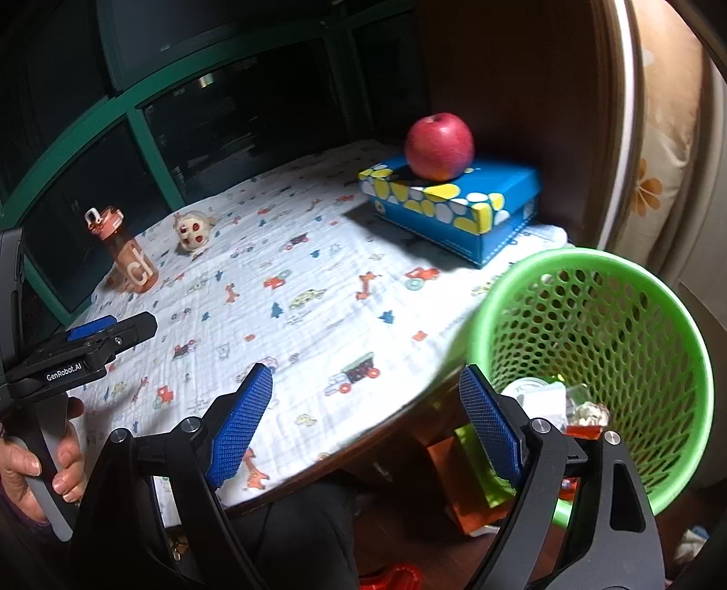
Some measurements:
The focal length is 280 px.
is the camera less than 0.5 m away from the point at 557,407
Yes.

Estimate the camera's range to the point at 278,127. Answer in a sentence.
The depth of the point at 278,127 is 0.705 m.

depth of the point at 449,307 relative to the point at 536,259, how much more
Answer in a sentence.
The depth of the point at 449,307 exceeds that of the point at 536,259 by 0.053 m.

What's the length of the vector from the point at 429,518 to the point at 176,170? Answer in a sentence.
The distance of the point at 429,518 from the point at 176,170 is about 1.180 m.

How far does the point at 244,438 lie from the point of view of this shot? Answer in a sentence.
From the lens, the point at 244,438 is about 0.081 m away.

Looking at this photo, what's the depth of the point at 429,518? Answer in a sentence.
The estimated depth of the point at 429,518 from the camera is 0.547 m.

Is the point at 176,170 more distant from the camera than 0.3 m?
Yes.

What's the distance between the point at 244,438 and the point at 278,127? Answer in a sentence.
distance from the point at 244,438 to the point at 278,127 is roughly 0.860 m

